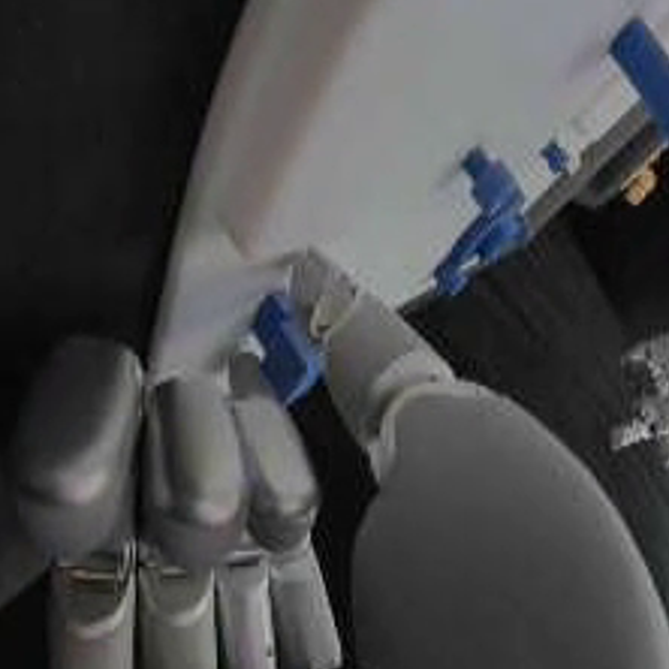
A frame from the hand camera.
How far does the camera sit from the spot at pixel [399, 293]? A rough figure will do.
roughly 0.28 m
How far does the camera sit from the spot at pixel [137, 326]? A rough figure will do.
roughly 0.10 m
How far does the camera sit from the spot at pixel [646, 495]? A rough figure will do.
roughly 1.41 m
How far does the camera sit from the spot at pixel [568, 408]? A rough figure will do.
roughly 1.30 m
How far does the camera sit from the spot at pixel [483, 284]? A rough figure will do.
roughly 1.33 m
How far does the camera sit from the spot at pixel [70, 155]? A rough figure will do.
roughly 0.06 m
